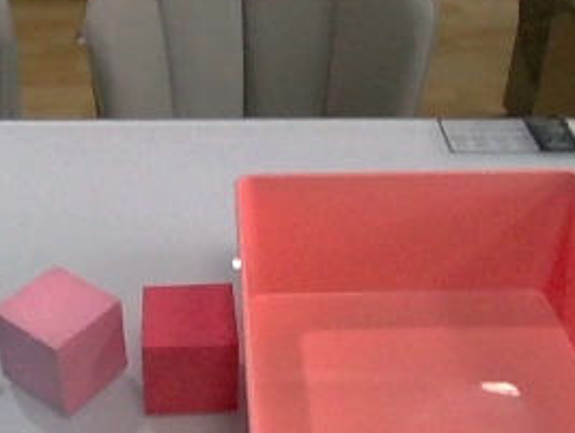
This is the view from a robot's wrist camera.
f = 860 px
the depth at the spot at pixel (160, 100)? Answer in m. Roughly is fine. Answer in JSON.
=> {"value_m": 1.07}
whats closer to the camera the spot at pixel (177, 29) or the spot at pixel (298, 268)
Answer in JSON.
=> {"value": "spot at pixel (298, 268)"}
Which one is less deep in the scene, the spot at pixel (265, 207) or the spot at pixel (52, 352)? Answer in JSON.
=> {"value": "spot at pixel (52, 352)"}
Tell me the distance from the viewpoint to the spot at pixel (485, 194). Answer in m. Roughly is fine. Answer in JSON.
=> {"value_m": 0.63}
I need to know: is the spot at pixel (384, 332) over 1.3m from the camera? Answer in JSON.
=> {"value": false}
